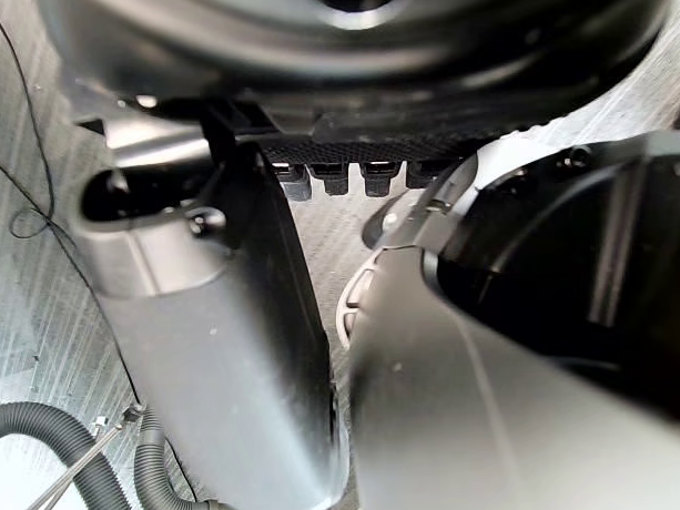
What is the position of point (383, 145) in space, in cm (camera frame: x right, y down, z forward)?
(1.1, -2.8, 8.6)

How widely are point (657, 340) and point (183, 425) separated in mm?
86

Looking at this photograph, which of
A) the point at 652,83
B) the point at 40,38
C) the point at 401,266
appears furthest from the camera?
the point at 40,38

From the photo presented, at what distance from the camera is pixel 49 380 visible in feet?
3.490

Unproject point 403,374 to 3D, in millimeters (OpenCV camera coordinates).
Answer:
(11, 21, 58)

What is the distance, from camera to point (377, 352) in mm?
65

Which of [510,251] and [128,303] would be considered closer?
[128,303]

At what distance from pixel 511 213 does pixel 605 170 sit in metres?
0.022

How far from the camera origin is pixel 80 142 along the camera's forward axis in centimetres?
77.5

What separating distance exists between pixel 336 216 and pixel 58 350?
3.182 ft

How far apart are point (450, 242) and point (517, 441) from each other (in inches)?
1.94

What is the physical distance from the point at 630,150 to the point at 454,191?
4.0 cm

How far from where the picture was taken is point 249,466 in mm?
61

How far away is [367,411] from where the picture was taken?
0.203 ft

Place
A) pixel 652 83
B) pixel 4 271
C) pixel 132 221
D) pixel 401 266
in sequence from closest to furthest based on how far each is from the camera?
pixel 132 221
pixel 401 266
pixel 652 83
pixel 4 271

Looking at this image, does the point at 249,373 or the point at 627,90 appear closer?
the point at 249,373

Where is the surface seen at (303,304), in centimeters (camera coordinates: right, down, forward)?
(-0.7, 1.0, 6.6)

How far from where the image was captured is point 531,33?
0.135 feet

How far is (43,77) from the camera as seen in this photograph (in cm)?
75.3

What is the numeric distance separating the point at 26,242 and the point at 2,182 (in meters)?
0.161

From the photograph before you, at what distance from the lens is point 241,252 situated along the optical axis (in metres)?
0.049

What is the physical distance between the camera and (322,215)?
2.198 ft

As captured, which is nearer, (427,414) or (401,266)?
(427,414)
